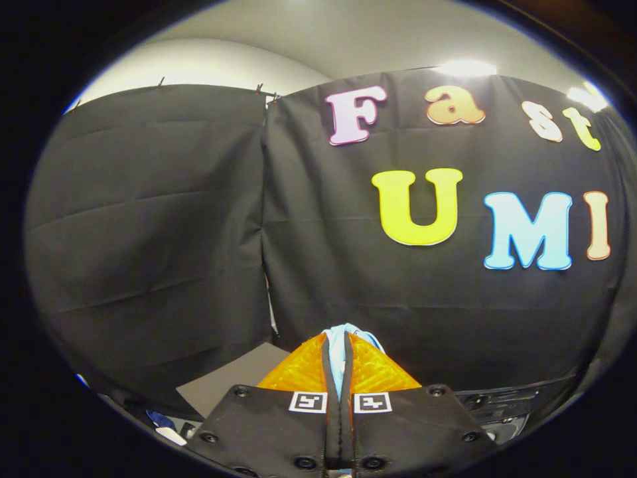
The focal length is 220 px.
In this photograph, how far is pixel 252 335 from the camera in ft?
2.871

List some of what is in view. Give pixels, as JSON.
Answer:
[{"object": "flat grey panel", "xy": [231, 382]}, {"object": "pale ceiling", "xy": [337, 33]}]

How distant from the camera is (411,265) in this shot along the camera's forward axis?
30.09 inches

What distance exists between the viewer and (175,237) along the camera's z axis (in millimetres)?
707

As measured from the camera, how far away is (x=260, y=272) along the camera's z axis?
35.69 inches

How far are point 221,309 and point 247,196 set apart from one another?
1.831 feet

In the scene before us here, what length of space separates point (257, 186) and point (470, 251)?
2.994ft

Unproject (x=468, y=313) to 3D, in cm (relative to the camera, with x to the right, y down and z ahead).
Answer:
(56.9, 32.8, 64.3)

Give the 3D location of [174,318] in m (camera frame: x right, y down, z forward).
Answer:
(-0.610, 0.361, 0.691)

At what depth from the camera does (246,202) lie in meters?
0.883

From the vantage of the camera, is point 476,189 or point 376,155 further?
point 376,155

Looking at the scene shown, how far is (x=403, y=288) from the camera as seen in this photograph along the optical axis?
2.567 ft

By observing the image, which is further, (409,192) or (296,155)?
(296,155)

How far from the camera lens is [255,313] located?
2.901 ft

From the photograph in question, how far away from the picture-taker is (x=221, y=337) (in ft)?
2.662

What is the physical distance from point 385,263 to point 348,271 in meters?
0.156

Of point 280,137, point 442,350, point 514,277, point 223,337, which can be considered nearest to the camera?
point 514,277

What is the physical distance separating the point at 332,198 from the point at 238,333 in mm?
789
